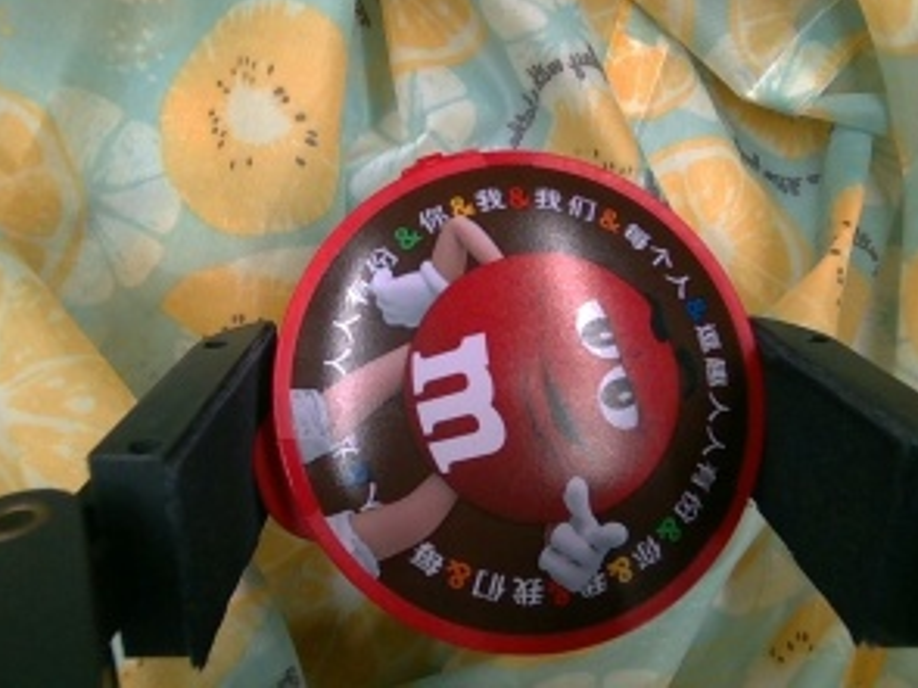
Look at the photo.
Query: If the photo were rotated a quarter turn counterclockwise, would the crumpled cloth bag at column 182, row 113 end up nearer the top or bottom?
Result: bottom
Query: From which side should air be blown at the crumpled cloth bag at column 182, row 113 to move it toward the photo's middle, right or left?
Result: left
